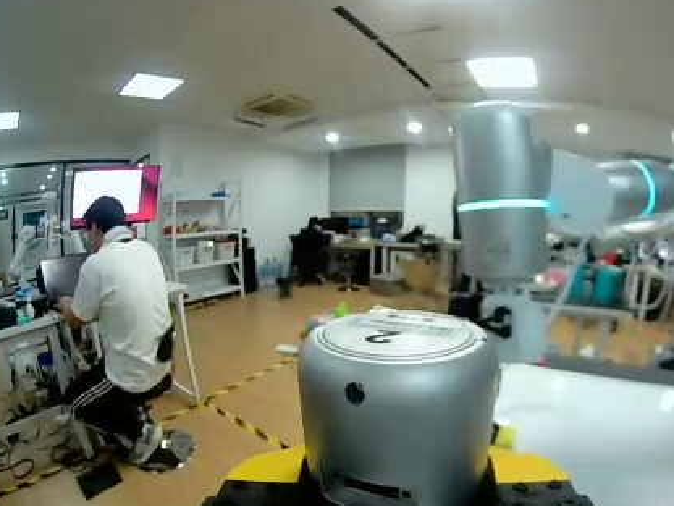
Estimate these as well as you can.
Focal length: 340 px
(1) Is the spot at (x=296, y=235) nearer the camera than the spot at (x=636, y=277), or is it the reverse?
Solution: spot at (x=636, y=277)
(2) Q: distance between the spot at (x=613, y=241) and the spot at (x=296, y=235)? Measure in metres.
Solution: 5.10
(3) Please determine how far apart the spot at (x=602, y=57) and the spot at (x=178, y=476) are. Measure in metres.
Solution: 4.03
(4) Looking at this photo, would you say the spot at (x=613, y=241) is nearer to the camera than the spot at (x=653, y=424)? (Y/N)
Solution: N
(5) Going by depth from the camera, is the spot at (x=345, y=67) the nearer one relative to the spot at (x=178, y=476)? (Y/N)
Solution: N
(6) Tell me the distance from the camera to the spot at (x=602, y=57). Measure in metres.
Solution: 1.89
